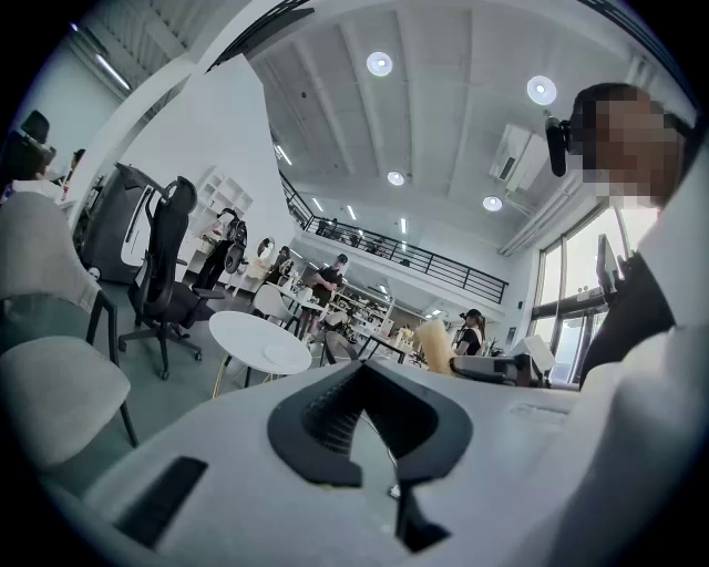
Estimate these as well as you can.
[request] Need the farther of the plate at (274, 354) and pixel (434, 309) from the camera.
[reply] pixel (434, 309)
